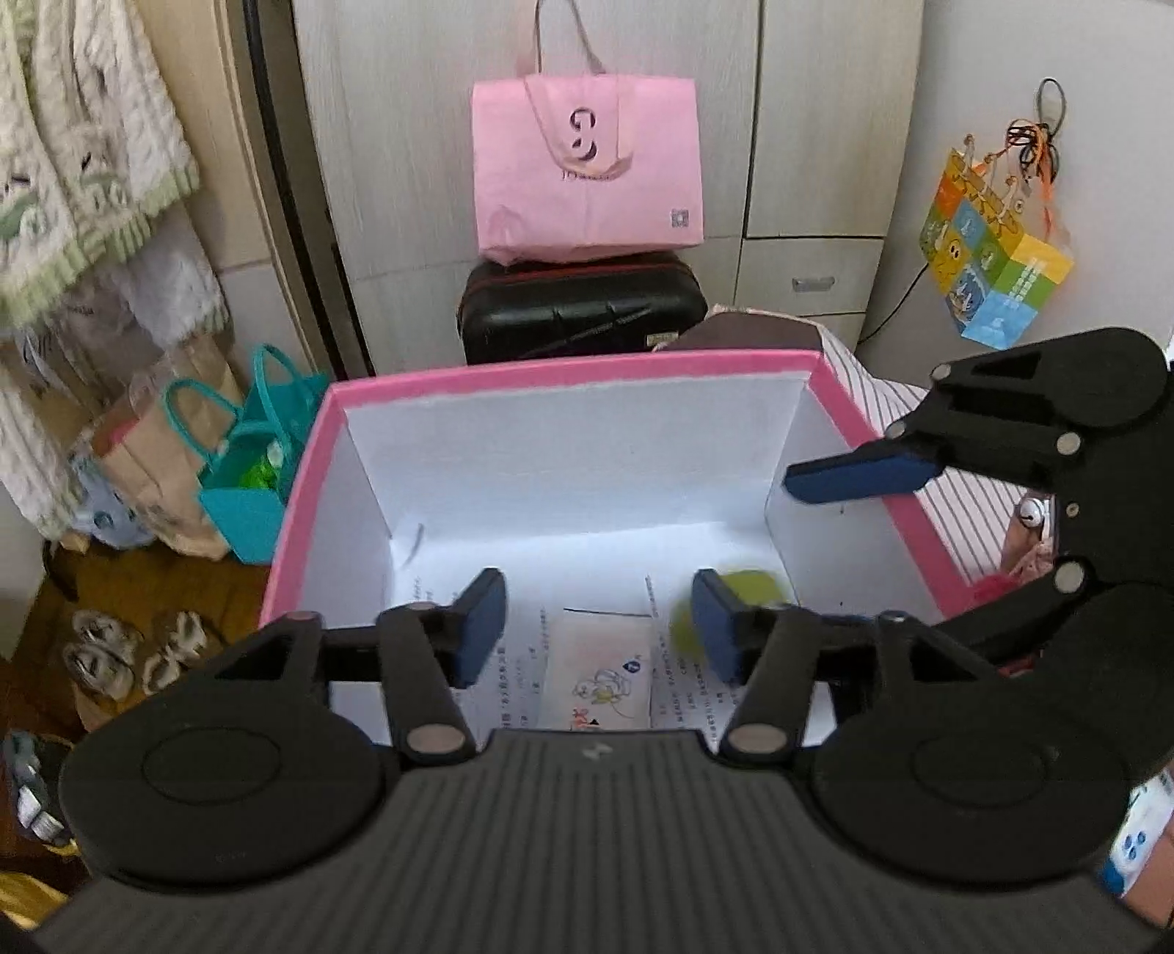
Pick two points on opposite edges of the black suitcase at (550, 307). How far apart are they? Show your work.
Actual span ~ 35.4 cm
Endpoints: (457, 315), (703, 296)
Span in pixels = sqrt((703 - 457)**2 + (315 - 296)**2) = 247 px
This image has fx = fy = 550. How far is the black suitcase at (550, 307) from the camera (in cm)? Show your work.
Depth = focal length * actual span / span in pixels = 550 * 35.4 / 247 = 78.8 cm
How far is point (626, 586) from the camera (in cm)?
26.0
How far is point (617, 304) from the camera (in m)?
0.733
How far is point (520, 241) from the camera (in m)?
0.700
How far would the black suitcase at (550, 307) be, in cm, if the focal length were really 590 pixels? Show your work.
Depth = focal length * actual span / span in pixels = 590 * 35.4 / 247 = 84.6 cm
